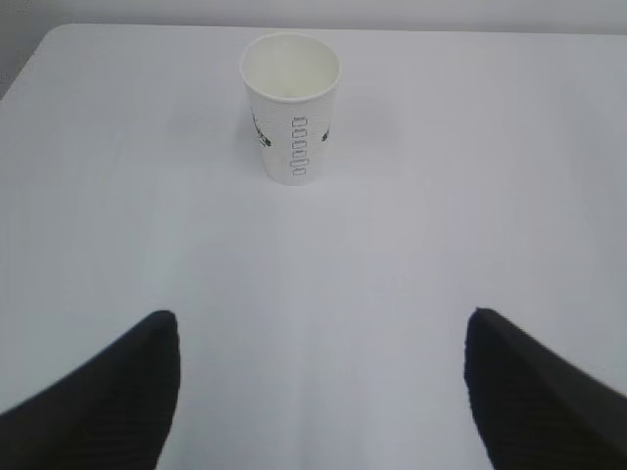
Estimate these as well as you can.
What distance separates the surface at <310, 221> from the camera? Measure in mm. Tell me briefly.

Depth: 439 mm.

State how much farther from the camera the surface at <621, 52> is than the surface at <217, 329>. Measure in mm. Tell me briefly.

The gap is 225 mm.

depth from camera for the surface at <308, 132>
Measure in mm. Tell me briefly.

Estimated at 403 mm.

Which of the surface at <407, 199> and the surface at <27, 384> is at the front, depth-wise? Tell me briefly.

The surface at <27, 384> is in front.

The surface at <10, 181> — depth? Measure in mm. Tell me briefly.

Somewhere near 461 mm.

